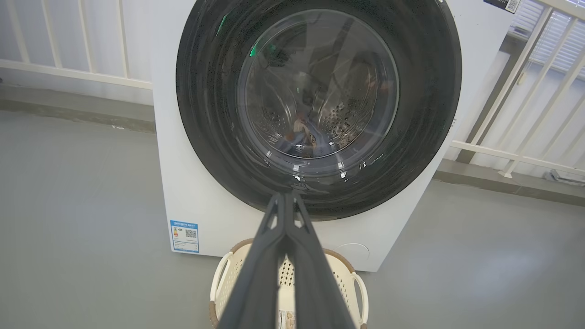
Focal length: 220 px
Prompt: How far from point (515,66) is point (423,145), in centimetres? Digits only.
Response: 96.7

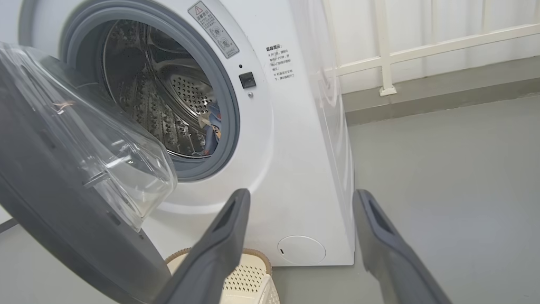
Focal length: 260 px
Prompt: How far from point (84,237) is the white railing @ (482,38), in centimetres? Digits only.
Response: 129.5

